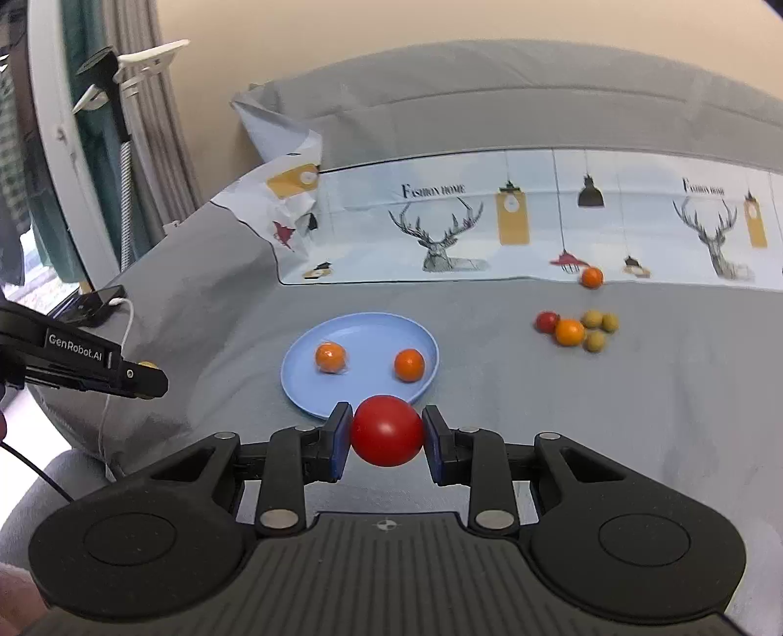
If the red fruit at <547, 321> were slid to the red tomato at <387, 431>, which way would it move in the image, down or up?
=> Down
To put the red fruit at <547, 321> where the orange at <409, 363> is, should it go right or left in the photo?
=> Left
Given that the red fruit at <547, 321> won't move, must the red tomato at <387, 431> go left or right to reach it?
=> Right
Is the orange at <409, 363> under 2.2 centimeters across?
=> Nope
With the red fruit at <547, 321> as the destination, does the red tomato at <387, 431> travel closer to the camera or farther from the camera?
=> Farther
Moving the orange at <409, 363> so it sits at the red tomato at <387, 431>: farther from the camera, or closer to the camera?
=> Closer
